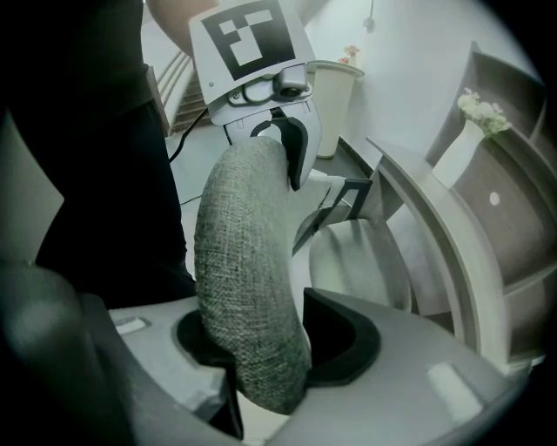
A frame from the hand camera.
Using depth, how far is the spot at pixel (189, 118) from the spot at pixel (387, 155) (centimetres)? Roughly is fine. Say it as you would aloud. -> Two hundred eighty-one centimetres
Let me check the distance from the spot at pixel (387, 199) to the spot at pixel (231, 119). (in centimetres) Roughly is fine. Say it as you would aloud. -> Seventy-three centimetres
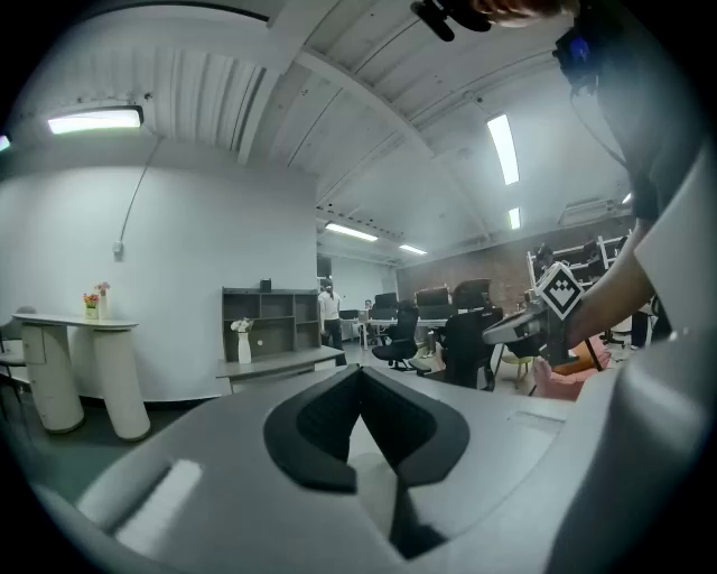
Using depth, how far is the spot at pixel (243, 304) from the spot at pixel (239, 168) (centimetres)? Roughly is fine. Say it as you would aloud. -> One hundred forty-nine centimetres
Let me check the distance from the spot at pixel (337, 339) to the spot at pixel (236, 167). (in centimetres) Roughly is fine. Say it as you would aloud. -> Two hundred ninety-six centimetres
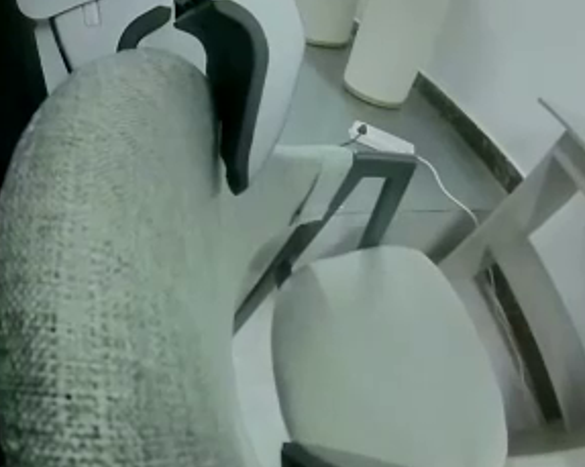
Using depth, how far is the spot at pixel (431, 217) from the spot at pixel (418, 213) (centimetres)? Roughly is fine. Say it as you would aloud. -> Seven centimetres
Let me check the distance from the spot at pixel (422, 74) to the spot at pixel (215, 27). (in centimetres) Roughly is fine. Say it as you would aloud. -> One hundred sixty-eight centimetres
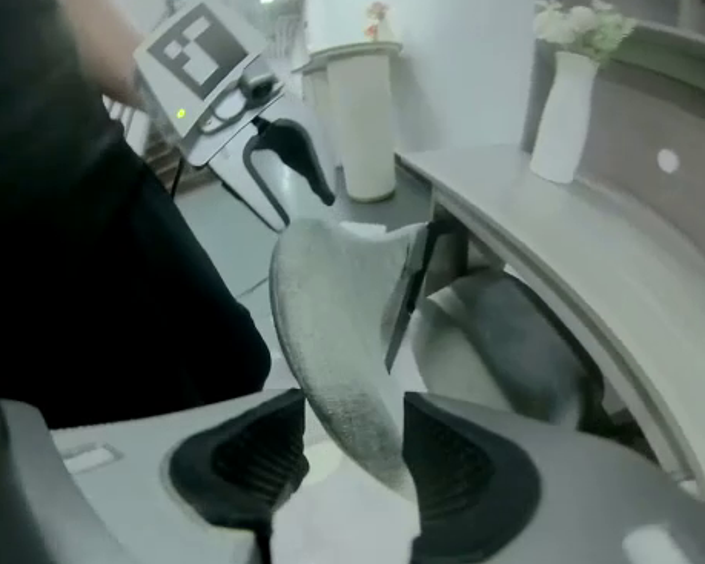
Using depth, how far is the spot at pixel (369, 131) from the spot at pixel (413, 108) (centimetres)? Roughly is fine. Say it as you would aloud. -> Forty-three centimetres
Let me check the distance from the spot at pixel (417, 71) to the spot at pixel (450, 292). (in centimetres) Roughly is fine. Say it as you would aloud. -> One hundred twenty-two centimetres
